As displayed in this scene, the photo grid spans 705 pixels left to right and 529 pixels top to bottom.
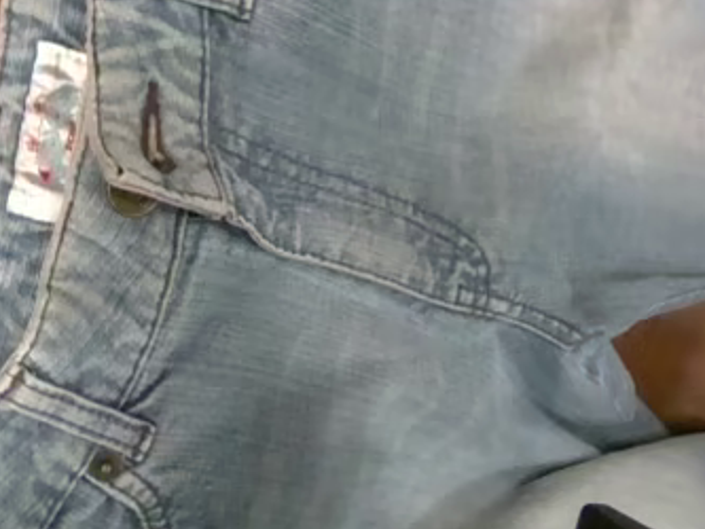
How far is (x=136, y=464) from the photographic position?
21.6 cm

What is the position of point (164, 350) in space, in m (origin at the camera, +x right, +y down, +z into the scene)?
(-0.062, 0.028, 0.218)

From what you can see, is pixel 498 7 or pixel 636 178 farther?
pixel 636 178

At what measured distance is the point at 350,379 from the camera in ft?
0.886

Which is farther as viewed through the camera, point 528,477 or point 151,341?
point 528,477

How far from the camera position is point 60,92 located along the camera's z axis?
0.624 feet

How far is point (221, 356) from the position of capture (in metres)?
0.233

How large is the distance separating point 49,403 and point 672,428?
0.377 m

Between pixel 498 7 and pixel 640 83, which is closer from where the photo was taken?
pixel 498 7

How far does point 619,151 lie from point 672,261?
8.4 cm

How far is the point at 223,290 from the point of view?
0.229 meters

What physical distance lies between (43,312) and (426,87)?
17.5 centimetres

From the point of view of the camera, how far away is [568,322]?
0.356 meters

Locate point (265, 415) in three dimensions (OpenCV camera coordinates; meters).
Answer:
(-0.032, 0.055, 0.248)

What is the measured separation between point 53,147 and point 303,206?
0.091 metres

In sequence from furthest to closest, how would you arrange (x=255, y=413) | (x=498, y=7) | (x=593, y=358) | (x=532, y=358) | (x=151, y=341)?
(x=593, y=358) > (x=532, y=358) > (x=498, y=7) > (x=255, y=413) > (x=151, y=341)

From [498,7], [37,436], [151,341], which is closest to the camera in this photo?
[37,436]

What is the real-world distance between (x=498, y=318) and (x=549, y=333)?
0.040 m

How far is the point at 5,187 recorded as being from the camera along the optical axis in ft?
0.606

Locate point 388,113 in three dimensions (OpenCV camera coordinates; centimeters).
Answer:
(1.3, -5.9, 27.7)

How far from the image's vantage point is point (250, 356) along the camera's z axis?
0.240 metres

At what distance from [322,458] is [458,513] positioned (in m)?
0.083

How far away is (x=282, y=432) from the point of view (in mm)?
254
